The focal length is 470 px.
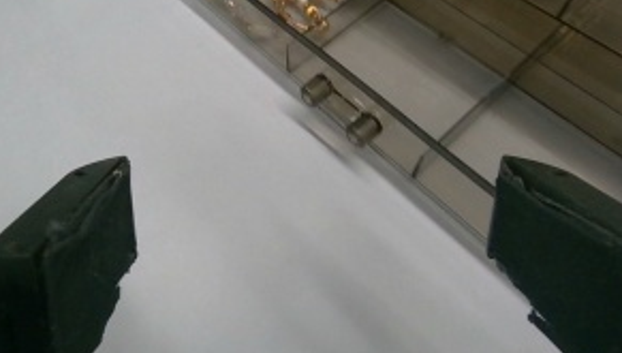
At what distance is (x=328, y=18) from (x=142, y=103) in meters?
0.09

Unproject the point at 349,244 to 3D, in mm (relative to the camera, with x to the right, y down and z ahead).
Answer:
(14, 25, 173)

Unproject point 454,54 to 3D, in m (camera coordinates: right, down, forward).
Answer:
(0.064, -0.055, 0.213)

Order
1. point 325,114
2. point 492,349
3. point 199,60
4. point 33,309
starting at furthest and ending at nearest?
point 199,60 → point 325,114 → point 492,349 → point 33,309

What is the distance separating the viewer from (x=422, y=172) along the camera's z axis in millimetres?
177

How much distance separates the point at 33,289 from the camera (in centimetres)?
6.1

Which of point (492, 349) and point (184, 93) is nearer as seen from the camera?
point (492, 349)

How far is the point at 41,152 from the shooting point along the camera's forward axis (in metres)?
0.18

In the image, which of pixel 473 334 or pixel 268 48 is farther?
pixel 268 48

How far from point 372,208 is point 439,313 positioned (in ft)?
0.14

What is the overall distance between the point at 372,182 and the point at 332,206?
0.063 ft

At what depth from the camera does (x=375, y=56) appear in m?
0.21

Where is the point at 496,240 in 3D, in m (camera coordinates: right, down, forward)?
(0.038, 0.013, 0.100)

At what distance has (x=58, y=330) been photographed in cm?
6.5

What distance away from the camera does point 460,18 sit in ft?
0.67

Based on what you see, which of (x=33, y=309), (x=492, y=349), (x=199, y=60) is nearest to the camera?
(x=33, y=309)

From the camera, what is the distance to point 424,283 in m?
0.17

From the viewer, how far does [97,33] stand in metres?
0.22

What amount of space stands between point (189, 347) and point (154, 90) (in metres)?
0.11

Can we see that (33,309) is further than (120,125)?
No

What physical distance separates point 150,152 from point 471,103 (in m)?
0.14

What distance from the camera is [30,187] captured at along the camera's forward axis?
0.18 metres

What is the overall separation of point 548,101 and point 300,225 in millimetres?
116
